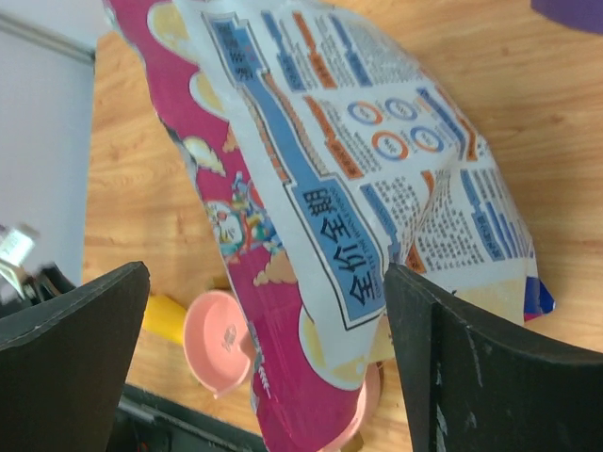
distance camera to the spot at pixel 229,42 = 24.8 cm.
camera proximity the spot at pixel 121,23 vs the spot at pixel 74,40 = The spot at pixel 121,23.
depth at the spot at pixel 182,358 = 63.2 cm.
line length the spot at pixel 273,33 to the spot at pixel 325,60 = 3.9 cm.
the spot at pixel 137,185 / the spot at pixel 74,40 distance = 41.9 cm.
